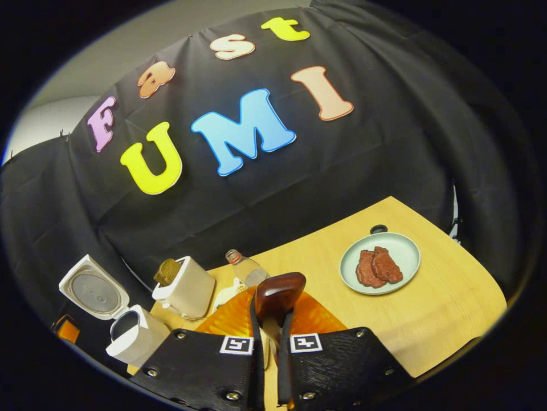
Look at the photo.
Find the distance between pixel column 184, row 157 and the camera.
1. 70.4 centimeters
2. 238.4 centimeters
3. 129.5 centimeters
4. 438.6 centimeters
1
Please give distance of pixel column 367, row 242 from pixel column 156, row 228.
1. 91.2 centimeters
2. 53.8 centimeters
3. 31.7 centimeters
1
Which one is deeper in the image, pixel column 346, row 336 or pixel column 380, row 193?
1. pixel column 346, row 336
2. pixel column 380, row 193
2
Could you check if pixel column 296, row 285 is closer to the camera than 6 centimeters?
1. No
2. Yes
1
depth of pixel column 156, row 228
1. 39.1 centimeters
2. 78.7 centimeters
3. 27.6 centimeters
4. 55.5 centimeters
2
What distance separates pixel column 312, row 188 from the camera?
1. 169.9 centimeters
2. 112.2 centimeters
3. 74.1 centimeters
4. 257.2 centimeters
3
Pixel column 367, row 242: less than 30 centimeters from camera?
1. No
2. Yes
1
